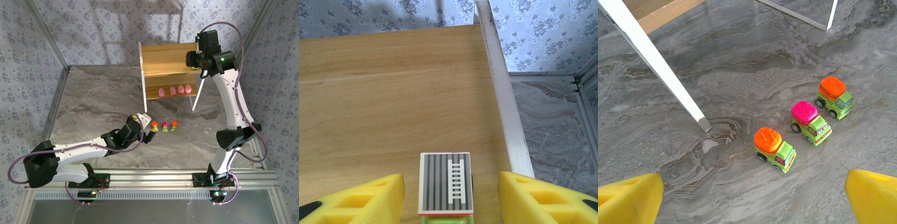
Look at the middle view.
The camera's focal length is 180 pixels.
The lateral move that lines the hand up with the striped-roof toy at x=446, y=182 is 0.1 inches to the left.
